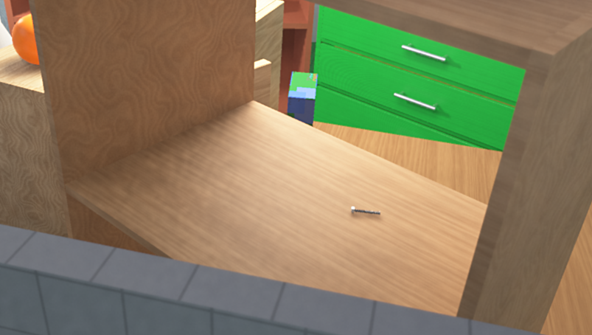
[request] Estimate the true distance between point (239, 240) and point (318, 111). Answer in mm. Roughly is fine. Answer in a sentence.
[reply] The real-world distance between point (239, 240) and point (318, 111) is approximately 1559 millimetres.
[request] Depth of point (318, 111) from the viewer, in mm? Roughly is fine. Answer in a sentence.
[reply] The image puts point (318, 111) at a depth of 2010 millimetres.
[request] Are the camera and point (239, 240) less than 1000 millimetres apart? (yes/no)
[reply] yes
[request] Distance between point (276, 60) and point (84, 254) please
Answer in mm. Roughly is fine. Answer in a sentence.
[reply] Between point (276, 60) and point (84, 254), the distance is 812 millimetres.
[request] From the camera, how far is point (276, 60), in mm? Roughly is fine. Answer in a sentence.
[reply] Point (276, 60) appears at a camera distance of 1020 millimetres.
